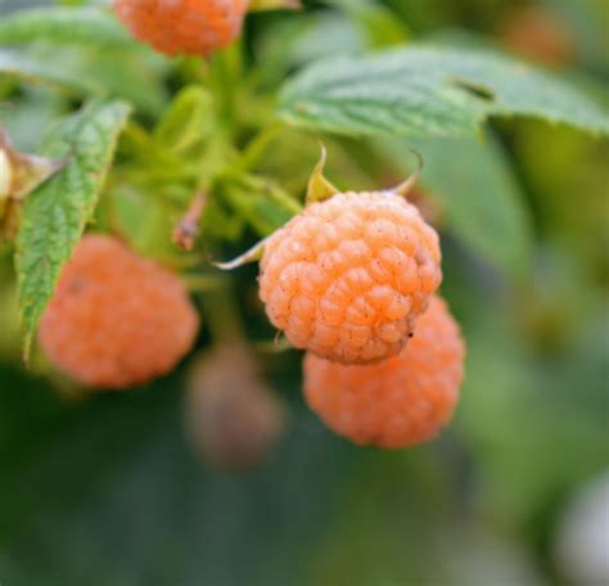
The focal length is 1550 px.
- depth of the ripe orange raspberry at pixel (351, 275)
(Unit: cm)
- Around 15.3cm
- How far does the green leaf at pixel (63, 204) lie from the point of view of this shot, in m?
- Around 0.164m
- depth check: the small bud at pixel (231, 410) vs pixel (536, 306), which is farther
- Pixel (536, 306)
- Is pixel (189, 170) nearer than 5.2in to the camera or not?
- No
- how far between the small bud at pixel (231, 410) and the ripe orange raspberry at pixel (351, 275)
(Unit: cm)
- Around 9.2cm
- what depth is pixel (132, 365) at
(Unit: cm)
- Around 17.6cm
